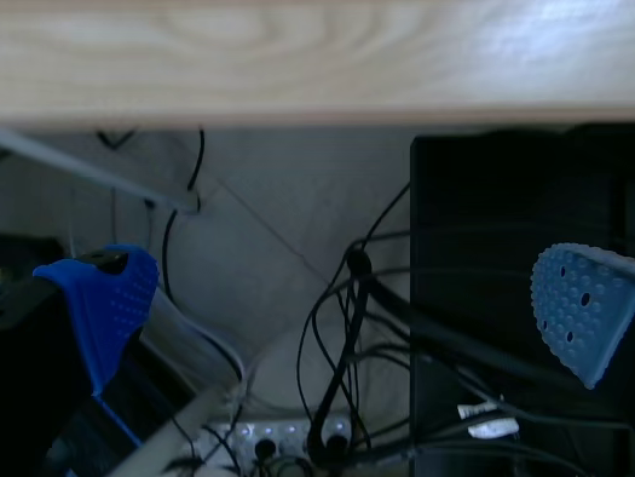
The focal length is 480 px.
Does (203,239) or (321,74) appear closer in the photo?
(321,74)

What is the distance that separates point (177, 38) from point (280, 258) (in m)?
0.770

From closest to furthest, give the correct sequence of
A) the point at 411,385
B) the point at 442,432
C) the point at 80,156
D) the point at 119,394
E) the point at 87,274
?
the point at 87,274
the point at 442,432
the point at 411,385
the point at 80,156
the point at 119,394

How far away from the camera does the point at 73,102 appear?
0.162 metres

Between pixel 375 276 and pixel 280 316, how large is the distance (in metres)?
0.539

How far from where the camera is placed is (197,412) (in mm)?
746

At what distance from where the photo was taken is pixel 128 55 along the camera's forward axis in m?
0.162

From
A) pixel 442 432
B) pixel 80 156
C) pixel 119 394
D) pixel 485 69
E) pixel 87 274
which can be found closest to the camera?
pixel 87 274

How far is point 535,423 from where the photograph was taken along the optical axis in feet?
1.136

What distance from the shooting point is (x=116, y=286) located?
95 millimetres

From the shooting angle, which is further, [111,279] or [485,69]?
[485,69]

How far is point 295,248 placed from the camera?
92.2 centimetres

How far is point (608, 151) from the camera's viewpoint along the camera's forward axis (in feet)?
1.236

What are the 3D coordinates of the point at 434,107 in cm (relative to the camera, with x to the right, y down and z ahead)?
(3.8, -4.3, 15.7)

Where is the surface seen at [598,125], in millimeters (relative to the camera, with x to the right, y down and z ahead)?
(221, -89, 377)

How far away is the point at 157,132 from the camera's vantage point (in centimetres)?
95.1

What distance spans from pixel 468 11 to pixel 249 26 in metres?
0.073

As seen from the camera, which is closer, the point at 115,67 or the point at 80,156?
the point at 115,67

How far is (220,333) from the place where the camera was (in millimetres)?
925

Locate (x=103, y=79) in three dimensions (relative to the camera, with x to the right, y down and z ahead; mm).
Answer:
(-74, -55, 162)

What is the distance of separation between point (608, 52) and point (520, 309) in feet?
0.856

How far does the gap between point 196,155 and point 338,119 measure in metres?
0.827

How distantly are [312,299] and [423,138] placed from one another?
566 mm
